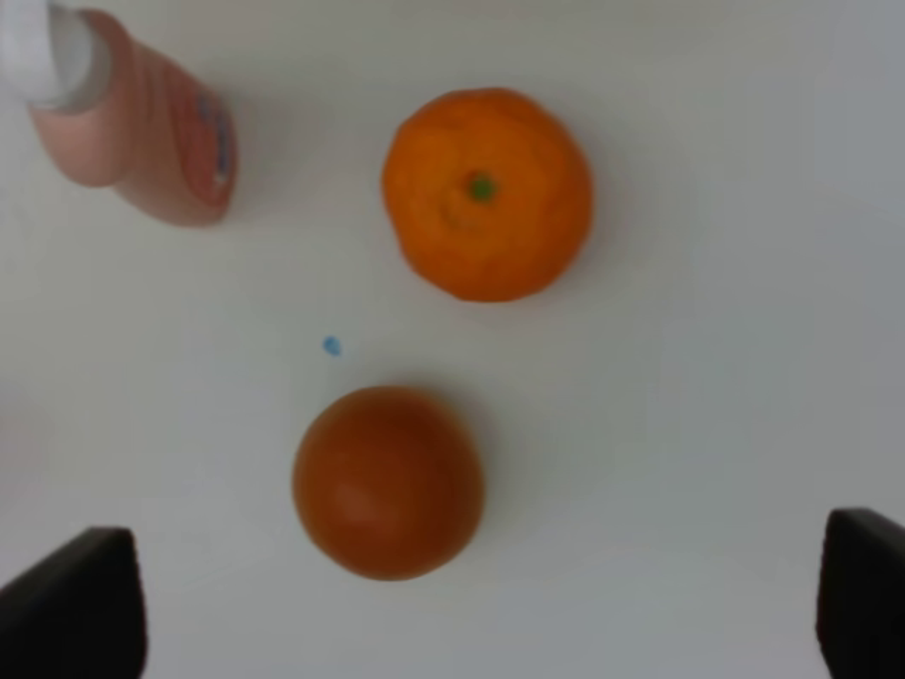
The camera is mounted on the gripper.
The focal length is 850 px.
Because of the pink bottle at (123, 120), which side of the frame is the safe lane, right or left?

Right.

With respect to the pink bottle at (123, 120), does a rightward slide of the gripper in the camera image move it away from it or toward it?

Away from it.

